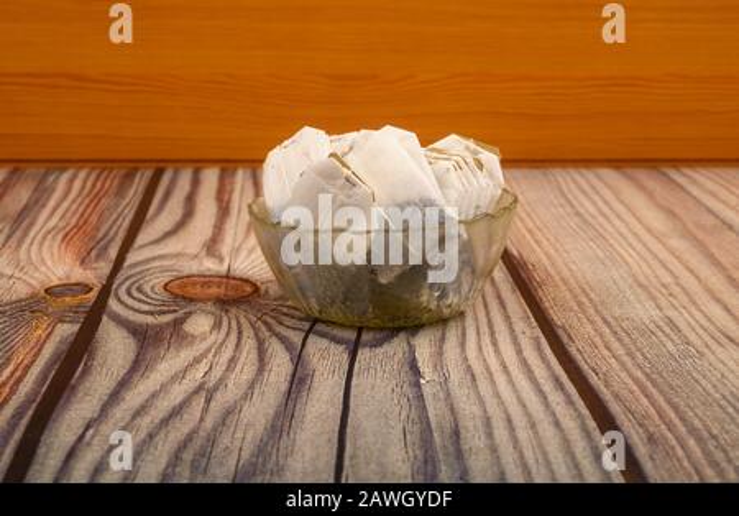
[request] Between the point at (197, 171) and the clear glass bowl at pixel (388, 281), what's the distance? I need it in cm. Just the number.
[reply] 45.2
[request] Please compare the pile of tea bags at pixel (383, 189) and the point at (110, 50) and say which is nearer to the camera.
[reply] pile of tea bags at pixel (383, 189)
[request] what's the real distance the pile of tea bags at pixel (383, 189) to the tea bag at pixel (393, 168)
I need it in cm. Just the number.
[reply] 1.1
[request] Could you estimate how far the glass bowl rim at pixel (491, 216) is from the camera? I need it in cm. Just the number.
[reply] 97.6
